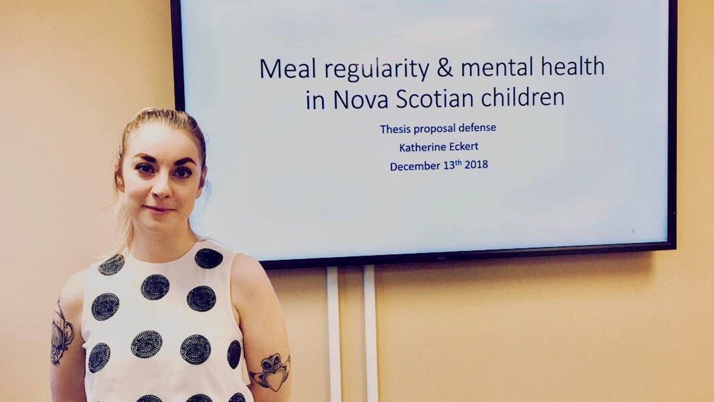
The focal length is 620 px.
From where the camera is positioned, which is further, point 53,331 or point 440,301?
point 440,301

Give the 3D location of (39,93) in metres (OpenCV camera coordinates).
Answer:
(-0.84, -0.28, 1.65)

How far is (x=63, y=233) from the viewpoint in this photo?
1.68 m

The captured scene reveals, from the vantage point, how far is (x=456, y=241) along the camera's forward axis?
69.4 inches

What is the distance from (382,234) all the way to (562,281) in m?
0.58

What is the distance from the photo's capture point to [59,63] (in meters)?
1.65

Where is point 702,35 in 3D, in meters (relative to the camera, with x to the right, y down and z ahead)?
(1.04, -0.50, 1.87)

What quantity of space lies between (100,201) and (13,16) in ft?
1.74

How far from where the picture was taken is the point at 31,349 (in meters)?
1.69

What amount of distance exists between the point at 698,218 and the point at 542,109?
2.03ft

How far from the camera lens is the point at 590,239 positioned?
1.82 meters

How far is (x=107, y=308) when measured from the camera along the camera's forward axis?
1084mm

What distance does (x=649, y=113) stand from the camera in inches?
71.6

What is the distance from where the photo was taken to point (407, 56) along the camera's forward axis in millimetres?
1716

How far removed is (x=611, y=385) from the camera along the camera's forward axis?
6.23ft

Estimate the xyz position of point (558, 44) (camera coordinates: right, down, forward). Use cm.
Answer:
(57, -45, 177)

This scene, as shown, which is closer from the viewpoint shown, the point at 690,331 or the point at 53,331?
the point at 53,331

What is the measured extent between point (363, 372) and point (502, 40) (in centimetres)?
102

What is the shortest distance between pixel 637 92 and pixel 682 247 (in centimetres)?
50

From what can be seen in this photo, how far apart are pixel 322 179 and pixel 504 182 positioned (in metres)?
0.52

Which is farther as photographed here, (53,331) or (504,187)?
(504,187)
